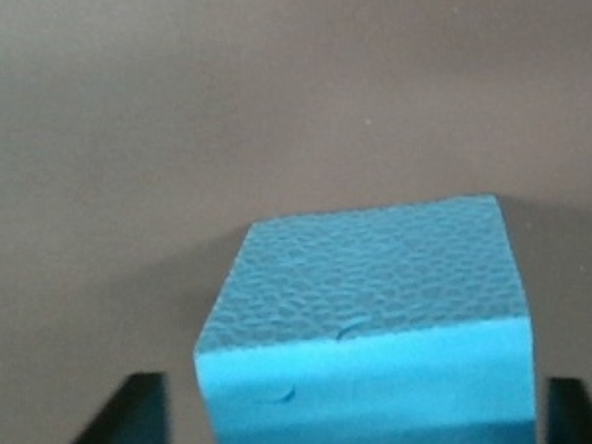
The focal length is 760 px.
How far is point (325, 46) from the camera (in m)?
0.17
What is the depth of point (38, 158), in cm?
17.8
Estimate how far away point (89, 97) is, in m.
0.17
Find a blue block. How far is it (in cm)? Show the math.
Position in the image: (364, 348)
Edges: (211, 417), (534, 392)
Apparent span = sqrt((534 - 211)**2 + (417 - 392)**2) = 324 px
Physical span ~ 5.6 cm
Distance = focal length * physical span / apparent span = 760 * 5.6 / 324 = 13.1 cm
